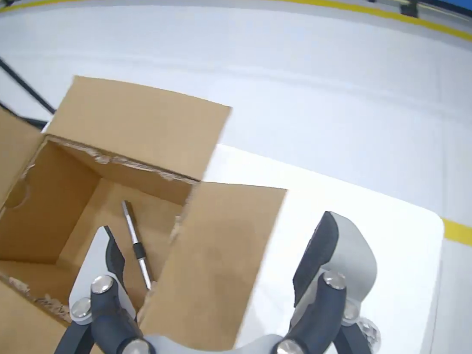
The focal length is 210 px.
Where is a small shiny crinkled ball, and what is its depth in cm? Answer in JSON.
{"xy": [371, 331], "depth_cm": 33.3}
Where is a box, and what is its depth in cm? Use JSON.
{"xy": [228, 258], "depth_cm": 22.5}
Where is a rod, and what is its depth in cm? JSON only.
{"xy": [137, 245], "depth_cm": 40.4}
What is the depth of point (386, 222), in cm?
38.2
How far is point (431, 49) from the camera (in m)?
1.24
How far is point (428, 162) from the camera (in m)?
1.02
